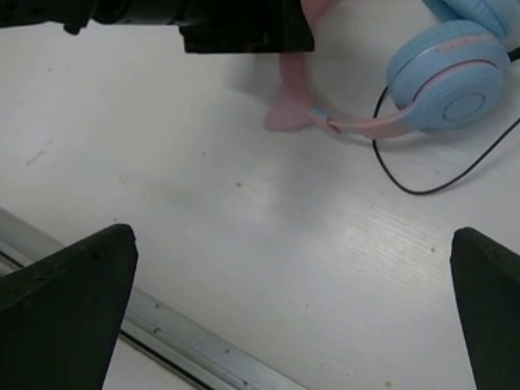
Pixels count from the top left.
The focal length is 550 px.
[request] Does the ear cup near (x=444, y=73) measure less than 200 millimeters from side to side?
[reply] Yes
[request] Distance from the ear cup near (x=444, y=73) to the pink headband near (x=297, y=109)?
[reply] 159 millimeters
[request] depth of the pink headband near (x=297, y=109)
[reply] 503 millimeters
